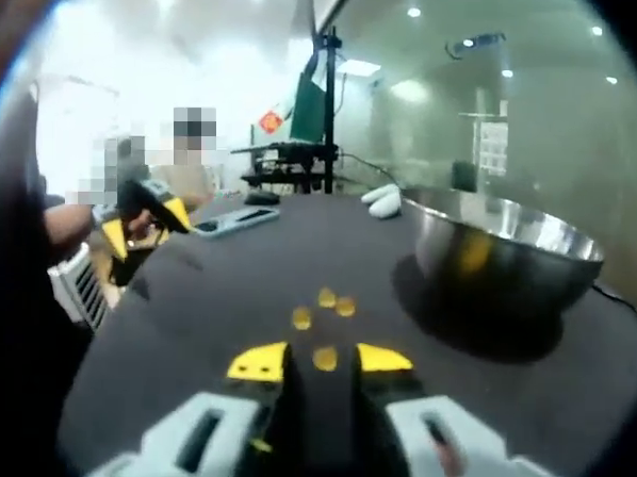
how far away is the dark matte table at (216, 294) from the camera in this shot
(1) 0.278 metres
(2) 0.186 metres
(2)
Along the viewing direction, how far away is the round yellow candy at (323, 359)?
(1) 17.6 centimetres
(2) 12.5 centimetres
(2)
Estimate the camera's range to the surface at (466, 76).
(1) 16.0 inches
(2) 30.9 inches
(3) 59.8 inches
(1)
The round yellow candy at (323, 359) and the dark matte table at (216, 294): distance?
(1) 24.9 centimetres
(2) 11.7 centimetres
(2)
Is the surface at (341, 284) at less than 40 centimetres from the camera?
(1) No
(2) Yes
(2)
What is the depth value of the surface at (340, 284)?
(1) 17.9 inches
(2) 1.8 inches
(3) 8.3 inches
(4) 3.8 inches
(3)
